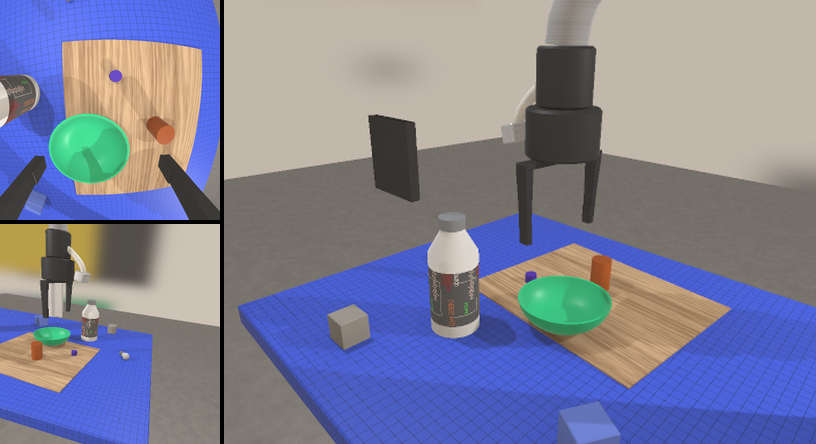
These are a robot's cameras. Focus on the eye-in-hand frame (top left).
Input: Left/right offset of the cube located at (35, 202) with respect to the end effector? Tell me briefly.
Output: About 132 millimeters left, I think.
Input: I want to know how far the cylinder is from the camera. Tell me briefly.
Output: It's about 170 millimeters away.
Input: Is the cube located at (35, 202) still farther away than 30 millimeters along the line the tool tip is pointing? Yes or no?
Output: Yes.
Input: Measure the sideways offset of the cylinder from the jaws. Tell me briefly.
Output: About 75 millimeters right, I think.
